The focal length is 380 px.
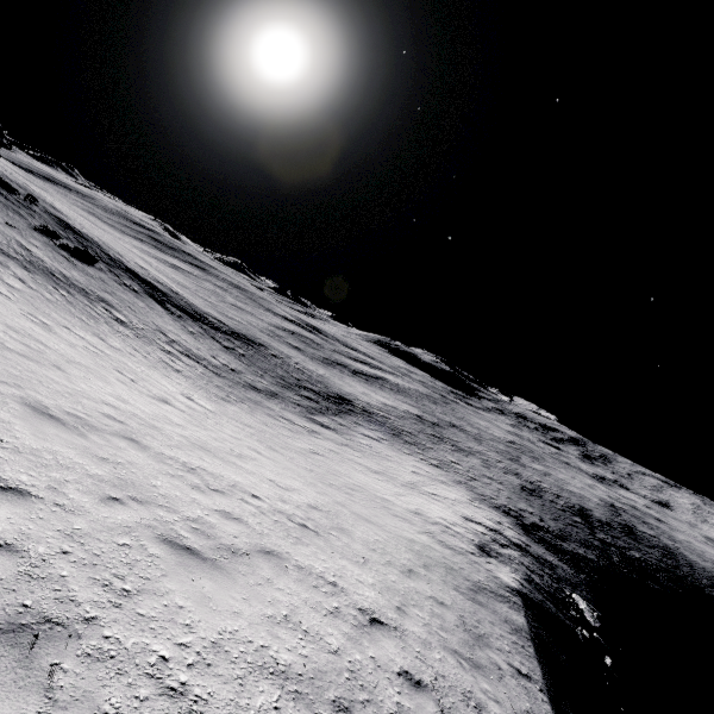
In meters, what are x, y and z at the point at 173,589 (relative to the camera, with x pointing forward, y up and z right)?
(4.57, -2.79, -2.21)

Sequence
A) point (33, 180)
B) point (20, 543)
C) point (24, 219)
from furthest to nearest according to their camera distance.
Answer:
1. point (33, 180)
2. point (24, 219)
3. point (20, 543)

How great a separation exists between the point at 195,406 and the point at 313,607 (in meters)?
12.6

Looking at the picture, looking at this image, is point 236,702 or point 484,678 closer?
point 236,702

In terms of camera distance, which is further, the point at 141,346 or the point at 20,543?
the point at 141,346

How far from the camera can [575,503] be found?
49.6 metres

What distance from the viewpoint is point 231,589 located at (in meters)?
5.25

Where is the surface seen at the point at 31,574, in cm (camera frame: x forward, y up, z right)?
(363, -208, -312)

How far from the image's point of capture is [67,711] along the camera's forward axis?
9.04 ft

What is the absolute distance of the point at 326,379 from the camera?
5062cm

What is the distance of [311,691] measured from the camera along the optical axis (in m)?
4.34

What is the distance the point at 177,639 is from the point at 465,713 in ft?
15.9

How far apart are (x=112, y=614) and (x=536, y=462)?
71551mm

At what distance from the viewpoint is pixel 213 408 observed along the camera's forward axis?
61.1ft

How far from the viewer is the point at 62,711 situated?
8.98ft

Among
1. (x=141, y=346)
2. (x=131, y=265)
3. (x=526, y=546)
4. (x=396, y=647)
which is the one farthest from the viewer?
(x=131, y=265)

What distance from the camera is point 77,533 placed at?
4.54 meters

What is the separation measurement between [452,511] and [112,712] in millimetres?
22996

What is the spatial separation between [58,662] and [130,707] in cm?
66

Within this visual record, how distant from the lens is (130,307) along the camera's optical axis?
28857 millimetres

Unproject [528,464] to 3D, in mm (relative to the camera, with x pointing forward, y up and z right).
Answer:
(60148, -16916, 26812)

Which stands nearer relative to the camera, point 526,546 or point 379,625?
point 379,625

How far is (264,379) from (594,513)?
4501cm
